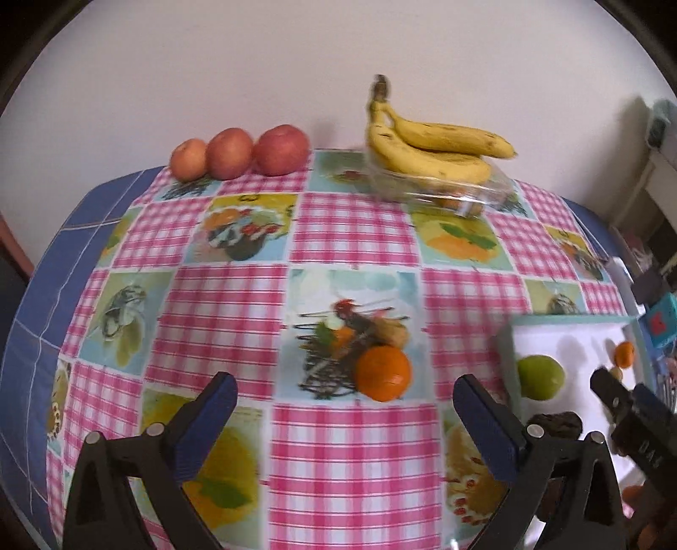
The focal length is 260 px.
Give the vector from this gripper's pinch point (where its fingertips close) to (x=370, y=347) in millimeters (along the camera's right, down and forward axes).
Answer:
(23, 5, 75)

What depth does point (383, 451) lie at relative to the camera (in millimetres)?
161

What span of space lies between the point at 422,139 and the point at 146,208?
0.396 m

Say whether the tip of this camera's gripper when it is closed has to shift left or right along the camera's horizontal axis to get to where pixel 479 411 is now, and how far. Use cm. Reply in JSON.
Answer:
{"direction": "right", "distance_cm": 5.2}

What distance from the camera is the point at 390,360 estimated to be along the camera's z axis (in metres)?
0.168

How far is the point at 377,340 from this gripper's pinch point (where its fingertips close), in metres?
0.072

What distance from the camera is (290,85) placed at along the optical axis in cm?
29.4

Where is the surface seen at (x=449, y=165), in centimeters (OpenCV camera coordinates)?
(12.0, -14.9, 24.9)

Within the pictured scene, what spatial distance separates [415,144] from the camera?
26.6cm

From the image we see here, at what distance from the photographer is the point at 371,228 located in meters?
0.270

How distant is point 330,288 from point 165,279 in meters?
0.179

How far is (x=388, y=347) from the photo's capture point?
175mm

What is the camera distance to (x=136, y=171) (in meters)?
0.372

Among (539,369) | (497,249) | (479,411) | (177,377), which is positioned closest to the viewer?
(479,411)

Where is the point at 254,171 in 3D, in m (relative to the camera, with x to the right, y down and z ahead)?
(-0.135, -0.192, 0.346)

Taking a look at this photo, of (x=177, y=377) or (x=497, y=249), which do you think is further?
(x=497, y=249)

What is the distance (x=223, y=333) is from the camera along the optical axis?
20.4 cm

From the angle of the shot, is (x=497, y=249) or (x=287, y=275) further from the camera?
(x=497, y=249)

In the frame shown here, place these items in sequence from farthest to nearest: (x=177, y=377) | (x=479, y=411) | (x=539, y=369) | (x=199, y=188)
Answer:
(x=199, y=188) → (x=177, y=377) → (x=539, y=369) → (x=479, y=411)

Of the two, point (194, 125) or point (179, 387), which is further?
point (194, 125)

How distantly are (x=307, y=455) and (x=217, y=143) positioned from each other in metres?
0.384

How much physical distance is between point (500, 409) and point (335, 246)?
0.210m

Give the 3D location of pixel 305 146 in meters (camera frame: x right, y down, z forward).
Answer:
(-0.051, -0.210, 0.315)

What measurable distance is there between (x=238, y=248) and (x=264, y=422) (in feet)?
0.558

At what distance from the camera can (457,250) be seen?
0.850 ft

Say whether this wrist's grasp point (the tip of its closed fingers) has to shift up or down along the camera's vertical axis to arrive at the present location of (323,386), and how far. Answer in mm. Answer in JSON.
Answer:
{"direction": "down", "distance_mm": 32}

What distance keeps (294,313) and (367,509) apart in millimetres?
167
